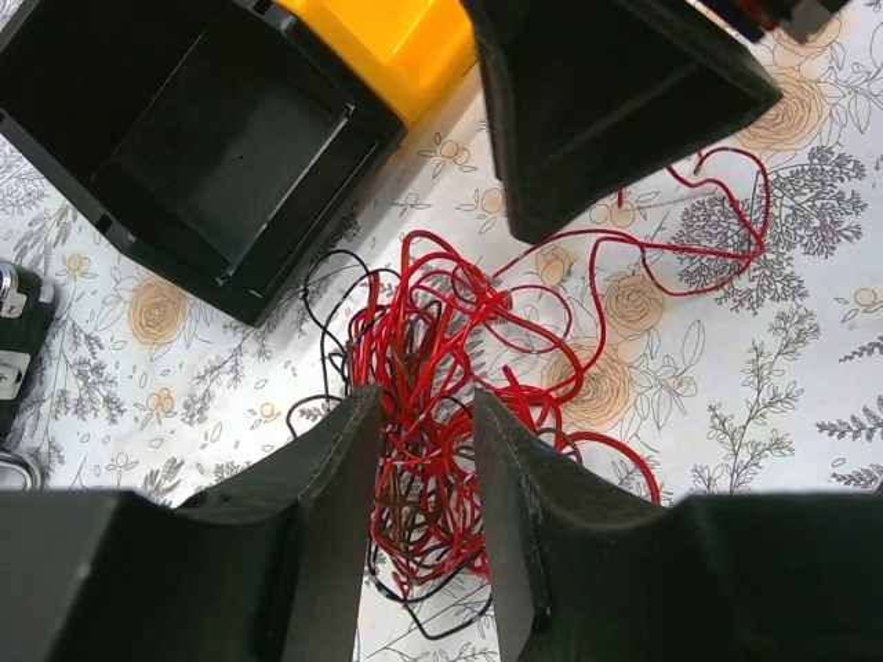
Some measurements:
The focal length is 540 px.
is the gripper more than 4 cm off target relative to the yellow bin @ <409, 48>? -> No
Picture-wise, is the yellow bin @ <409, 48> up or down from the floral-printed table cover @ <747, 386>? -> up
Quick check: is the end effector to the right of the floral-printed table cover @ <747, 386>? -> No
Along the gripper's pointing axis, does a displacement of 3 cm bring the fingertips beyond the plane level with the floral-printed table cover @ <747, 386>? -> No
